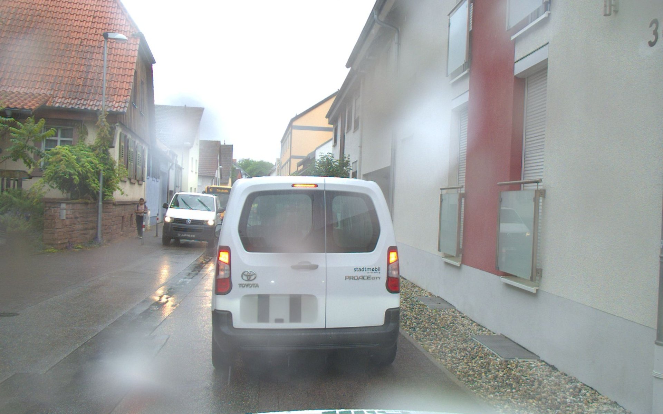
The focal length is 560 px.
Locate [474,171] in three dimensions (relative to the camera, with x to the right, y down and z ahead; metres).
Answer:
(2.05, -0.45, 8.29)

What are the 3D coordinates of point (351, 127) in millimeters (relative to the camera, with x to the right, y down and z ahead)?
(597, -3025, 23230)

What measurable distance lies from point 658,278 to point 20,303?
26.8ft

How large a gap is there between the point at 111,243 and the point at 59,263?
5.68m

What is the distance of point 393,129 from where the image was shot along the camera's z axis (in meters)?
14.6

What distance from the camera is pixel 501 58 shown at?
7438 millimetres

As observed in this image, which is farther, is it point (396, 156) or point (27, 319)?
point (396, 156)

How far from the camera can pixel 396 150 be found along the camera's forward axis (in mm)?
13883

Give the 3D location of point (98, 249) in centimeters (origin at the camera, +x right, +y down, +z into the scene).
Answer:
(-704, 129, 1646)

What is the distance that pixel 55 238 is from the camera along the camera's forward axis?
49.8 ft

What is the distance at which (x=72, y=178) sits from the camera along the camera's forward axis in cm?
1635

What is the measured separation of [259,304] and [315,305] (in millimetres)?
482

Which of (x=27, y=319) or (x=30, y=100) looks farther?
(x=30, y=100)

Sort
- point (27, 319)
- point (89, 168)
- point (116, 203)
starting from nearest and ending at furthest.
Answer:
point (27, 319) < point (89, 168) < point (116, 203)

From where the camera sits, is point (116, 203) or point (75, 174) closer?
point (75, 174)

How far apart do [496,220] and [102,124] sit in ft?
45.8

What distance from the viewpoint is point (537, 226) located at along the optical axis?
6021 mm

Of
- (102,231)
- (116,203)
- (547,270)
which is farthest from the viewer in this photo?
(116,203)

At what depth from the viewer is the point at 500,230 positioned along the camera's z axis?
719cm

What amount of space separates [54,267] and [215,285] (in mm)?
9135

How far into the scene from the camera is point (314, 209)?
16.2 ft

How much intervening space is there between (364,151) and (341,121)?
885 centimetres

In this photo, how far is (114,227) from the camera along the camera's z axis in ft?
62.8
